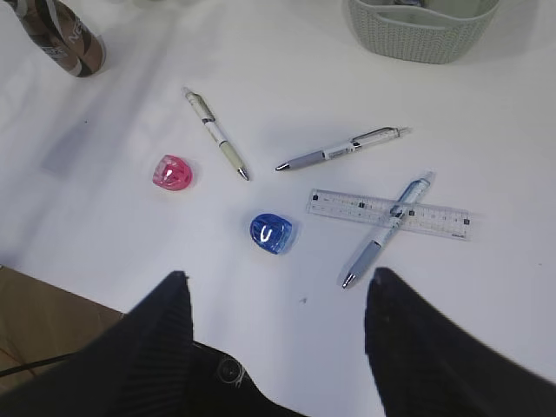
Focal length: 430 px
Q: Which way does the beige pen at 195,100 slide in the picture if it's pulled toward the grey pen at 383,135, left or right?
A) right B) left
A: A
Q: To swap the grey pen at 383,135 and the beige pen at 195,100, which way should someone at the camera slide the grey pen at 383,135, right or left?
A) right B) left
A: B
